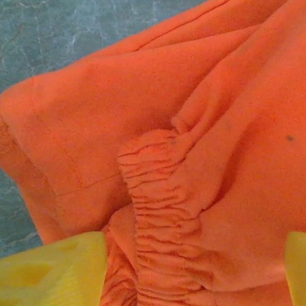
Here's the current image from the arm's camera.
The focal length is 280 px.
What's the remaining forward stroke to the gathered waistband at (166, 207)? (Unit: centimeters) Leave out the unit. 3.4
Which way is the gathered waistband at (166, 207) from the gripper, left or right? left
